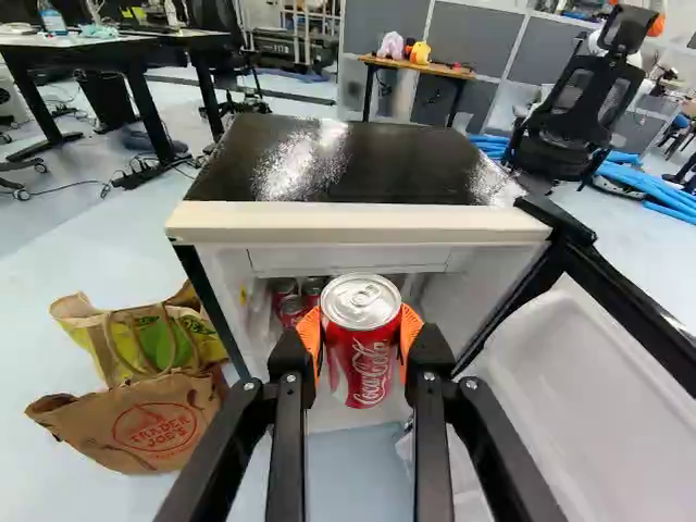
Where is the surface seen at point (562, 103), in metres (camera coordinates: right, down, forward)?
(1.201, -0.988, 1.491)

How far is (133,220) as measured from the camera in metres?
1.478

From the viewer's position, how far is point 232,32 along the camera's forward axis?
81.45 inches

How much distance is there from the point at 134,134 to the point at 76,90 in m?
2.133

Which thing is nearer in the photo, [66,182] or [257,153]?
[257,153]

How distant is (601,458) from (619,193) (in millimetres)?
3249

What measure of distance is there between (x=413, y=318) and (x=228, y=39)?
239.2cm

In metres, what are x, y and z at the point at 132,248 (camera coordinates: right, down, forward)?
(-1.158, -0.122, 1.317)

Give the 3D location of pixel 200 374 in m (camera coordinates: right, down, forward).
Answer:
(-0.385, 0.251, 0.632)

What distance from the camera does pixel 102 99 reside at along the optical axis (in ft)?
7.621

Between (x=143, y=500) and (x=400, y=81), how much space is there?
3.489 meters

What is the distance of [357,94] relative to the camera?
2.950 m

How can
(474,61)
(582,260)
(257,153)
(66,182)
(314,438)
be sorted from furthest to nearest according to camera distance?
(474,61)
(66,182)
(314,438)
(257,153)
(582,260)

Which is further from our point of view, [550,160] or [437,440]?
[550,160]

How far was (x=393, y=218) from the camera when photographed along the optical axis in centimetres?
29.4

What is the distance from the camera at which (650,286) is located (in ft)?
5.022

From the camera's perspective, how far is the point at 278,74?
4.653m

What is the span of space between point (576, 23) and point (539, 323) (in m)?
3.364

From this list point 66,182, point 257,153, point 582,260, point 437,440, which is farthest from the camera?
point 66,182

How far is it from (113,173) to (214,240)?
2.352 m

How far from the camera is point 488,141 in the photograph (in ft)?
9.042

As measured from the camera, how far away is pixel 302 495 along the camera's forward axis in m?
0.082

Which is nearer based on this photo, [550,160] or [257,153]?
[257,153]
